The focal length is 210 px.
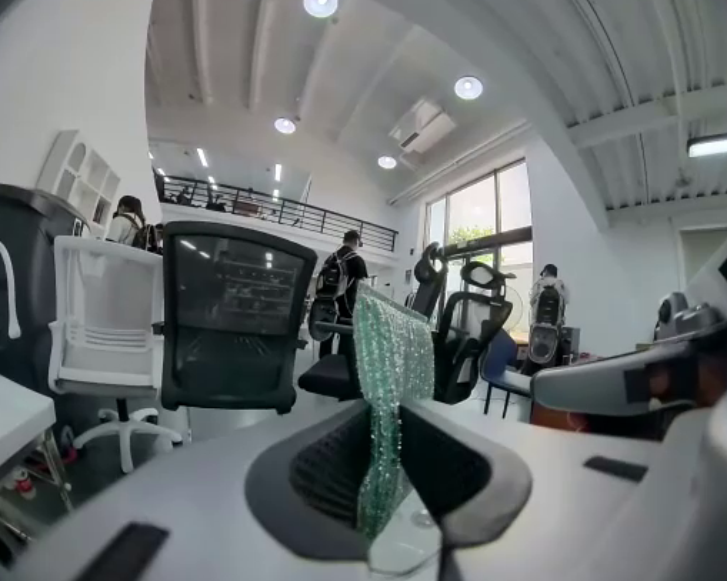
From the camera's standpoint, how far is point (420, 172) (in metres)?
5.324

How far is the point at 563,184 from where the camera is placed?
2.484 m

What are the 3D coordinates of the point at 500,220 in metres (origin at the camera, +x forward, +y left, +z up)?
(3.844, -2.806, 1.478)

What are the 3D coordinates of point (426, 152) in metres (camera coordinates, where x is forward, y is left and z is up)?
(4.993, -1.603, 3.682)

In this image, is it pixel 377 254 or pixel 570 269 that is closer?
pixel 570 269

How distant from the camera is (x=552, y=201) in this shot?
8.844ft

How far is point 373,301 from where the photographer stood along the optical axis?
0.346 ft

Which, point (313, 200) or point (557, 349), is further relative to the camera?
point (313, 200)

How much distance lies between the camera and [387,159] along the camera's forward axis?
4.989 metres

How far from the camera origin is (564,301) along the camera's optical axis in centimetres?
196.6

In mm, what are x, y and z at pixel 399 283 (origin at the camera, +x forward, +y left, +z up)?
(6272, -1051, 214)

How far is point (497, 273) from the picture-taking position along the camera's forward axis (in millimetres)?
962

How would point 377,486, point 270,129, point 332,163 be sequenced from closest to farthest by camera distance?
point 377,486
point 270,129
point 332,163

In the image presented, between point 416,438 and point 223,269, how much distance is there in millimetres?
683

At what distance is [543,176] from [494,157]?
1.204 metres

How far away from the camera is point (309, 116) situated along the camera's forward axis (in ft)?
14.323

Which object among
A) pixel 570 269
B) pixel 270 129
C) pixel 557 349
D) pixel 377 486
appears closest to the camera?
pixel 377 486

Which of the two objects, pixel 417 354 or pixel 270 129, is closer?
pixel 417 354

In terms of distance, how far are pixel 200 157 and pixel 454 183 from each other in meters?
6.211

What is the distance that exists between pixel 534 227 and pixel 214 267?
14.005 ft

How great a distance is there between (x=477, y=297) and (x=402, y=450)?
1068 millimetres

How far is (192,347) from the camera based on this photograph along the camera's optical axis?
0.612 m

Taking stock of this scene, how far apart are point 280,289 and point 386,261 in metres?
5.978
